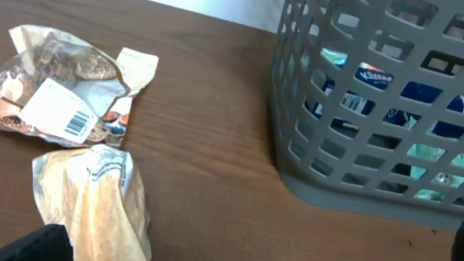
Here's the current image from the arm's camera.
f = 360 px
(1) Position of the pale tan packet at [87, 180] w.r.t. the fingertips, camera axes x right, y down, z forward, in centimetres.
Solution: (-9.3, 0.3, 12.3)
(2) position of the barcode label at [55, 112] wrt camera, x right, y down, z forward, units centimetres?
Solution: (-14.1, -0.6, 27.2)
